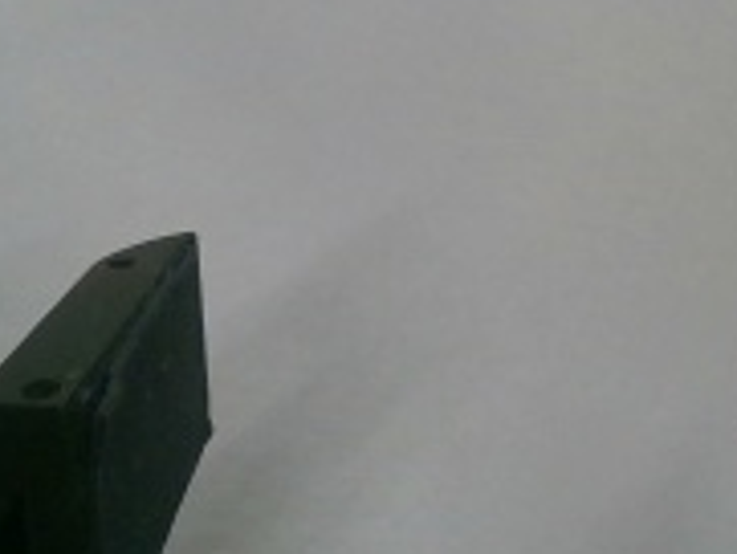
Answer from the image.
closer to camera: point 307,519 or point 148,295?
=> point 148,295
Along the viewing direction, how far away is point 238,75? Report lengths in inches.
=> 7.2 in
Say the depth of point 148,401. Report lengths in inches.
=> 3.2 in
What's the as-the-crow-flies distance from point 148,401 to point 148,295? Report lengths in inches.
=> 0.4 in
